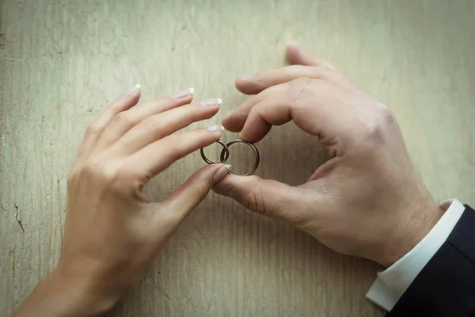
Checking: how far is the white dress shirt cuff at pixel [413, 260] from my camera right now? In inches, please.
17.2 inches.

